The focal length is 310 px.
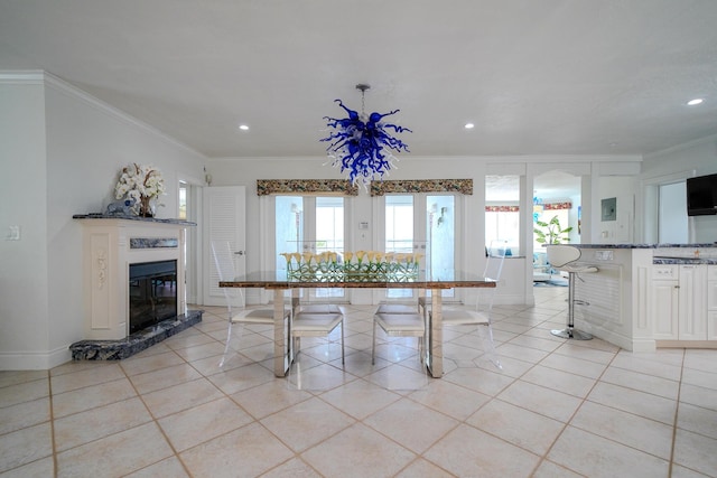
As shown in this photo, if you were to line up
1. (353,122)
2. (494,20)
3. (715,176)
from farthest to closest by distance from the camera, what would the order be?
(715,176) > (353,122) > (494,20)

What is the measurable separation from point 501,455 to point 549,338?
2.24 m

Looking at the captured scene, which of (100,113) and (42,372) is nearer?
(42,372)

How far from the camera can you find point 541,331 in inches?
140

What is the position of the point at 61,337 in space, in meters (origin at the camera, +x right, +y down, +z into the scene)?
(-2.50, 0.83, 2.62)

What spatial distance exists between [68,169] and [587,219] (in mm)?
6540

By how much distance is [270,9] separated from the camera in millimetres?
1756

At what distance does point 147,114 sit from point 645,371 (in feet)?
16.9

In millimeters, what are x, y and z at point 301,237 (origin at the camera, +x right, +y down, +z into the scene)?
(-948, -19, 5223)

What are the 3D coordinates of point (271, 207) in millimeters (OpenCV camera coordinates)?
(-1423, -514, 5105)

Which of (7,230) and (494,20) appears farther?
(7,230)

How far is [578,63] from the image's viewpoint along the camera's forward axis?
230cm

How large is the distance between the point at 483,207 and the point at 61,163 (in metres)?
5.07

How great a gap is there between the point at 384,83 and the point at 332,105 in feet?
2.13

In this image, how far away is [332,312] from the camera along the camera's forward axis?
2.72m

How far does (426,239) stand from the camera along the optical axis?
16.8 feet

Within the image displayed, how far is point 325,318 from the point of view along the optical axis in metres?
2.56

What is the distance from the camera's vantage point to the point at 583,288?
365 cm

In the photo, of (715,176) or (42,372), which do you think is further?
(715,176)

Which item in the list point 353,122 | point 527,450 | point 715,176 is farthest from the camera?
point 715,176

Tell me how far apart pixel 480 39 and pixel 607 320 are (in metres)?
3.04

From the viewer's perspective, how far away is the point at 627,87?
2.70 meters

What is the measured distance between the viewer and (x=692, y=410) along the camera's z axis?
1.91 meters
